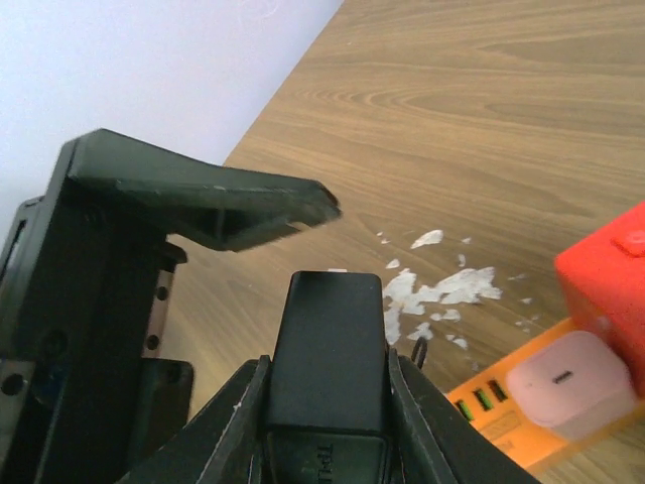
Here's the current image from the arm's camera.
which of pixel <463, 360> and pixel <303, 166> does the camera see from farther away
pixel <303, 166>
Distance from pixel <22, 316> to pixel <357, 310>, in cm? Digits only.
8.9
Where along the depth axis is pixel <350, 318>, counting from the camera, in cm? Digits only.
9.5
